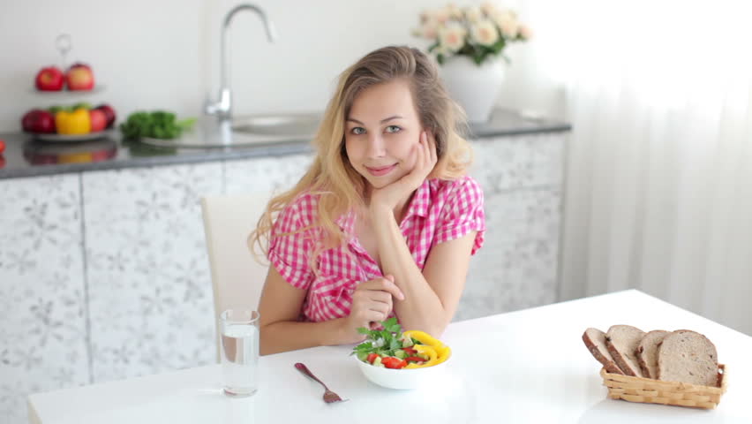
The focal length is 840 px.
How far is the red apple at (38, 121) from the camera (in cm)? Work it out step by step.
Edge pixels: (20, 121), (55, 121)
Actual size ≈ 10.3 cm
Size in pixels = 55 − 20 = 35 px
Depth = focal length × actual size ÷ size in pixels = 840 × 10.3 ÷ 35 = 247.2 cm
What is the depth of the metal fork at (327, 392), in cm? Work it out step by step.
Edge pixels: (294, 364), (336, 402)
Actual size ≈ 8.2 cm
Size in pixels = √((336 − 294)² + (402 − 364)²) = 57 px
Depth = focal length × actual size ÷ size in pixels = 840 × 8.2 ÷ 57 = 120.8 cm
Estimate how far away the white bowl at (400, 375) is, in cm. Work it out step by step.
Edge pixels: (354, 359), (446, 366)
Actual size ≈ 13.4 cm
Size in pixels = √((446 − 354)² + (366 − 359)²) = 92 px
Depth = focal length × actual size ÷ size in pixels = 840 × 13.4 ÷ 92 = 122.3 cm
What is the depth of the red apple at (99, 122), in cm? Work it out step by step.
Edge pixels: (98, 109), (98, 132)
Actual size ≈ 7.0 cm
Size in pixels = 132 − 109 = 23 px
Depth = focal length × actual size ÷ size in pixels = 840 × 7.0 ÷ 23 = 255.7 cm
